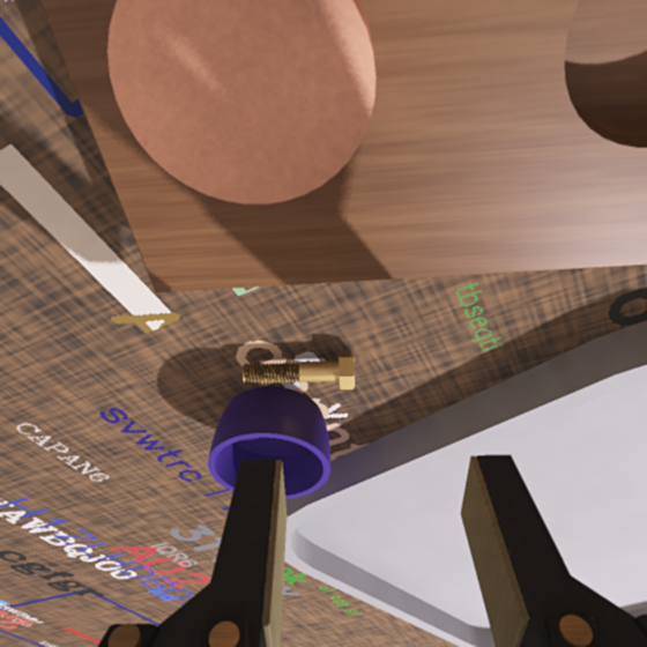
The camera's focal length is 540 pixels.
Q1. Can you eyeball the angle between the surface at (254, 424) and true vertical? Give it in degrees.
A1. approximately 1°

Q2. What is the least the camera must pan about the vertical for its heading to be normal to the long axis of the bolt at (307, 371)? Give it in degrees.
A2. approximately 4°

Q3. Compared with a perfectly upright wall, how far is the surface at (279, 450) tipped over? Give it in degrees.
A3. approximately 89°

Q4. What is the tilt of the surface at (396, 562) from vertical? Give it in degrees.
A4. approximately 90°

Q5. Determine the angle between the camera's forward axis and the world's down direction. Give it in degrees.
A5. approximately 43°

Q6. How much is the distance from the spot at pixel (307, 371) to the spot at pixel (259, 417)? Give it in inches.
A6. approximately 0.8 inches

